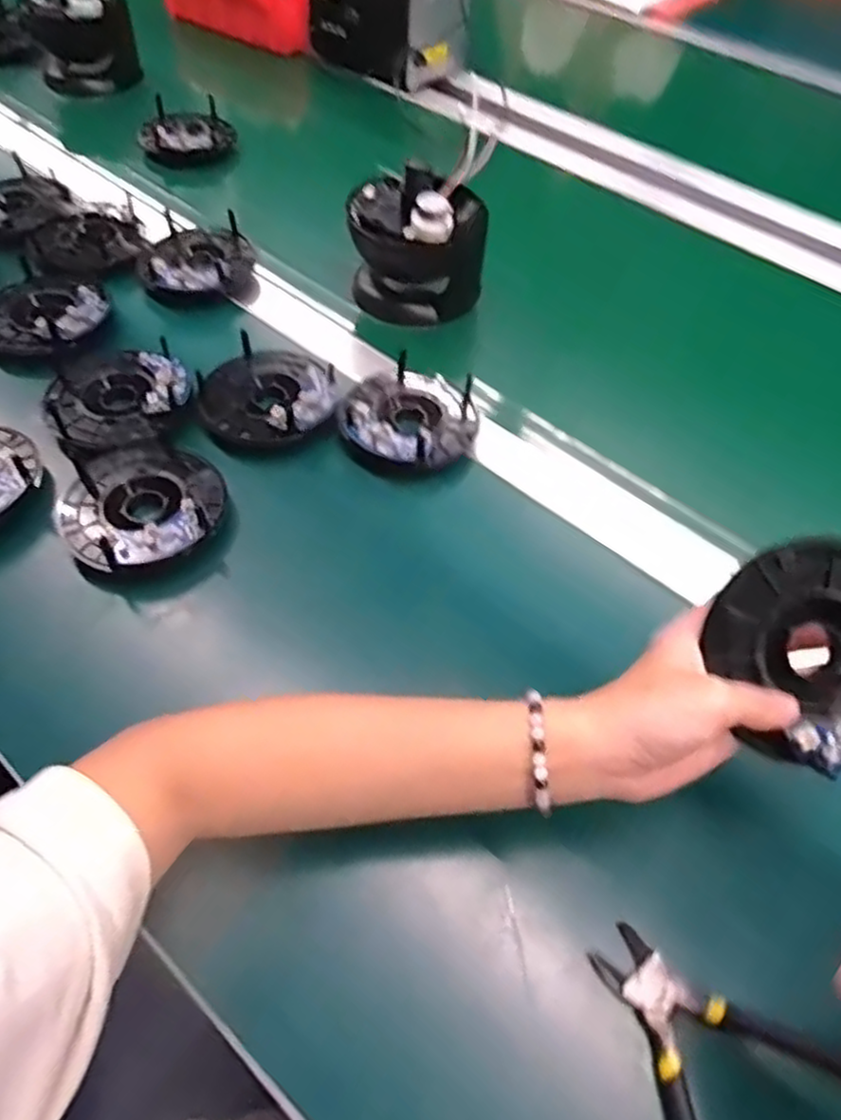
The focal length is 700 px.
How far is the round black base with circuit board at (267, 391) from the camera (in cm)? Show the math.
Edges: (205, 375), (327, 424)
True span ~ 9.8 cm
Span in the image = sqrt((327 - 205)**2 + (424 - 375)**2) = 131 px
Depth = focal length * true span / span in the image = 700 * 9.8 / 131 = 52.4 cm
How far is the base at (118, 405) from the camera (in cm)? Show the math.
Edges: (45, 415), (194, 380)
True span ~ 11.2 cm
Span in the image = sqrt((194 - 45)**2 + (415 - 380)**2) = 153 px
Depth = focal length * true span / span in the image = 700 * 11.2 / 153 = 51.2 cm
